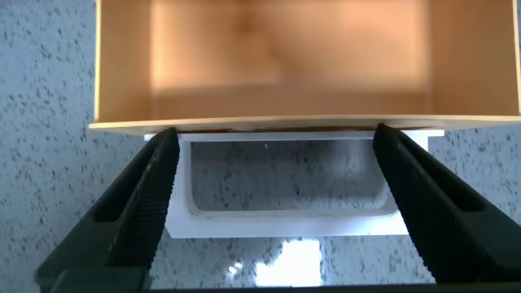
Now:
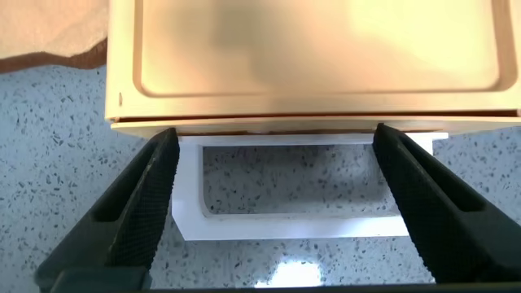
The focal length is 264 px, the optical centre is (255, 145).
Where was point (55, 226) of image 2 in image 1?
[47, 138]
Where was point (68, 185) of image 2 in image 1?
[58, 99]
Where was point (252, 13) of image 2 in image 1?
out of view
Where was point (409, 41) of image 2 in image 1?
out of view
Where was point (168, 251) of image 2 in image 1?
hidden
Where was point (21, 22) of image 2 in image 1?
out of view
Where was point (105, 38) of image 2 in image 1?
out of view
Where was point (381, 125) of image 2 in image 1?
on the gripper
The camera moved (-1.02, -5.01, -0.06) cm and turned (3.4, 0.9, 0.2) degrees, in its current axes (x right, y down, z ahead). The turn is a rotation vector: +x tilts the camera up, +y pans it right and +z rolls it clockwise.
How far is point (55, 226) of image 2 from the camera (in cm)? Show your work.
Same point in image 1: (47, 138)
Lens distortion: small
With the camera's turn undone = (47, 138) rotated by (-3.4, -0.9, -0.2) degrees = (40, 154)
Shift in y = 154 − 226 = -72 px
Pixels from centre = 154 − 145 = 9 px
Depth = (focal length × move down − pixels from centre × move ahead) ÷ shift = (264 × (-5.01) − 9 × (-0.06)) ÷ (-72) = (-1322.64 − (-0.54)) ÷ (-72) = -1322.1 ÷ (-72) = 18.4 cm
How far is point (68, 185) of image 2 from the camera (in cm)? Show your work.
Same point in image 1: (58, 99)
Lens distortion: small
With the camera's turn undone = (58, 99) rotated by (-3.4, -0.9, -0.2) degrees = (53, 115)
Shift in y = 115 − 185 = -70 px
Pixels from centre = 115 − 145 = -30 px
Depth = (focal length × move down − pixels from centre × move ahead) ÷ shift = (264 × (-5.01) − (-30) × (-0.06)) ÷ (-70) = (-1322.64 − 1.8) ÷ (-70) = -1324.44 ÷ (-70) = 18.9 cm
